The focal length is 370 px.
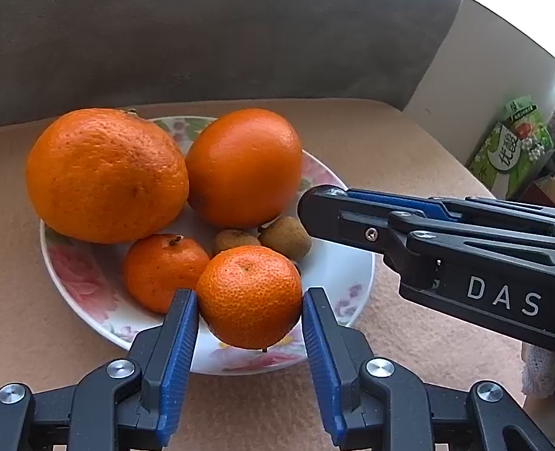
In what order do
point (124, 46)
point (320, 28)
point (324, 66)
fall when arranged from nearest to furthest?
point (124, 46) < point (320, 28) < point (324, 66)

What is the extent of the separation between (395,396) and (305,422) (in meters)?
0.10

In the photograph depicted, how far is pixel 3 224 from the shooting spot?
17.1 cm

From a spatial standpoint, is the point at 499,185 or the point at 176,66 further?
the point at 499,185

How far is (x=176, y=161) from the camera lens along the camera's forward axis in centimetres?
15.2

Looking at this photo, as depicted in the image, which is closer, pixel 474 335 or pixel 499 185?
pixel 474 335

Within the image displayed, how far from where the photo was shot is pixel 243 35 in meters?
0.26

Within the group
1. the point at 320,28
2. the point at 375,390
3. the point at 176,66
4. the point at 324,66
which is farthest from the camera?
the point at 324,66

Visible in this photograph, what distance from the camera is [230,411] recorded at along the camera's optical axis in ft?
0.49

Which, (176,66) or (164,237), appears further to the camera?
(176,66)

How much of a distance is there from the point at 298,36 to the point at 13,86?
227mm

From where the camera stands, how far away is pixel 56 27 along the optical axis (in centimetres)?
16.9

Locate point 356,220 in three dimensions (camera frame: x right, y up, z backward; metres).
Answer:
(0.029, 0.002, -0.137)

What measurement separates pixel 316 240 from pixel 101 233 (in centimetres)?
12.4

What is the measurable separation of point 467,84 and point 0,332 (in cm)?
62.8

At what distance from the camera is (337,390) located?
0.252 feet

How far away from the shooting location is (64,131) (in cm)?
12.4

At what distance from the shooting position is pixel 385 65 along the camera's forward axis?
0.37m

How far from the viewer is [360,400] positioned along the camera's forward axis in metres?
0.08

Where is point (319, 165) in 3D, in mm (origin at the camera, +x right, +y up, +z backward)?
(28, 40, -244)

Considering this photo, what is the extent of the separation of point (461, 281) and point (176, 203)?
11.5 cm

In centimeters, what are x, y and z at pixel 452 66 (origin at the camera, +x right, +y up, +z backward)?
(25.2, 22.0, -44.9)

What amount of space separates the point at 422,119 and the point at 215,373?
0.50 metres
